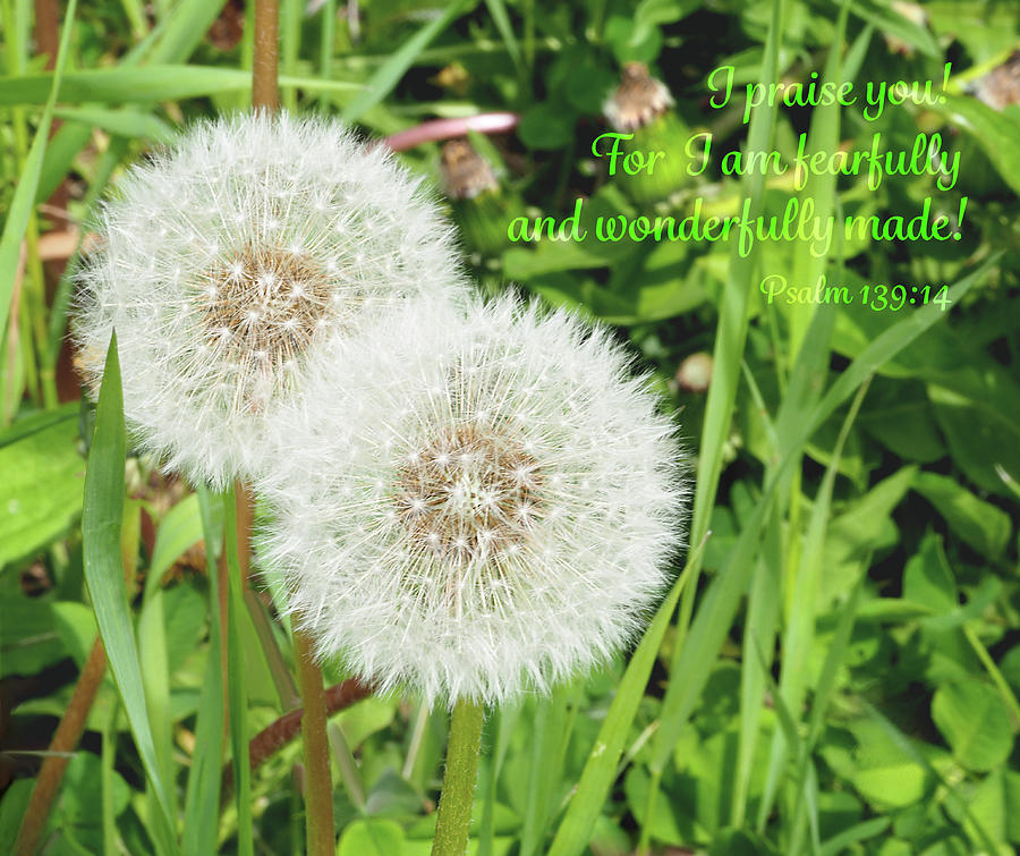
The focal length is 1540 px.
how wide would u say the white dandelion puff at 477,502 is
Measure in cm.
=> 4
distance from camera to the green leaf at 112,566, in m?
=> 0.16
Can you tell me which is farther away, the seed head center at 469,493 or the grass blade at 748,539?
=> grass blade
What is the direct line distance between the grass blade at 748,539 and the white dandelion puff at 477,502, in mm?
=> 40
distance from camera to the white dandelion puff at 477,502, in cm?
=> 16
